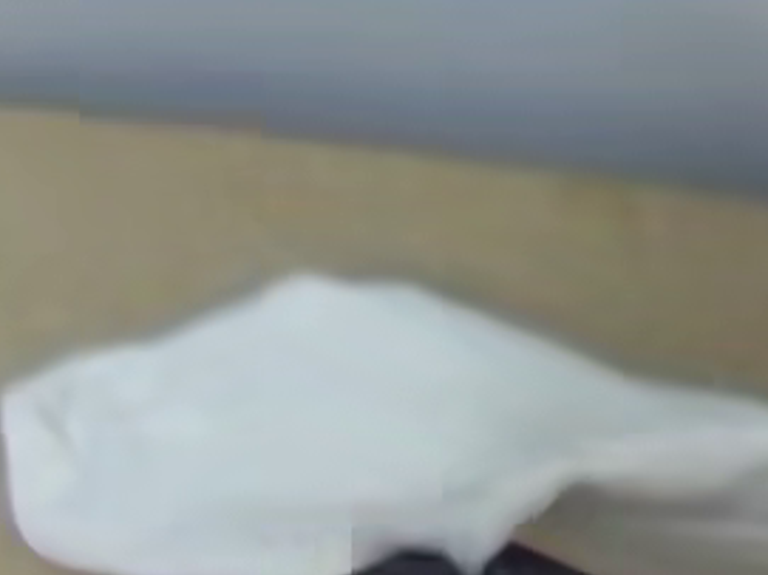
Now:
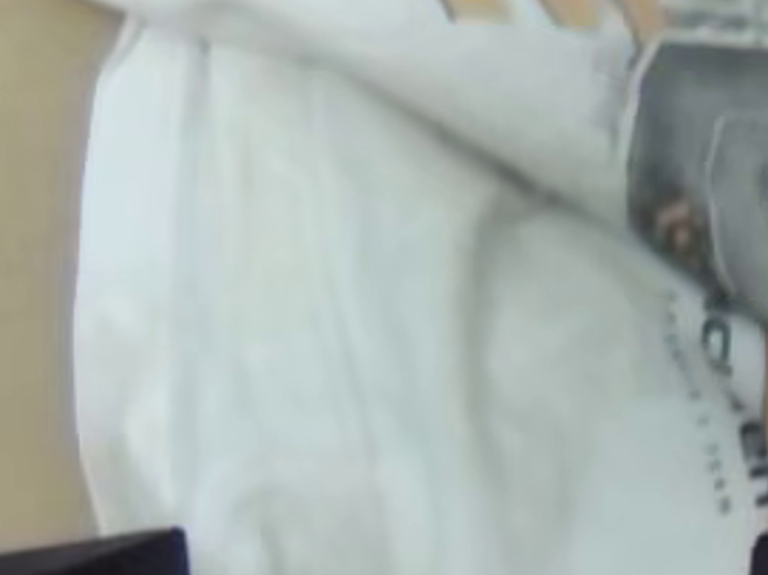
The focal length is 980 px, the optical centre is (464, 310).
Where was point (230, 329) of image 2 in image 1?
out of view
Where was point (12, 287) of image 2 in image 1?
out of view
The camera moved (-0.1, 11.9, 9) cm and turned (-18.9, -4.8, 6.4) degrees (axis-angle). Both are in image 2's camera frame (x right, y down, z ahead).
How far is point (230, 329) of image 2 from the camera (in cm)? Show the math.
In image 1: out of view, so can't triangulate
Estimated depth: about 26.1 cm
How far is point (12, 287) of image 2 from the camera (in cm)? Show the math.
In image 1: out of view, so can't triangulate
Estimated depth: about 25.7 cm
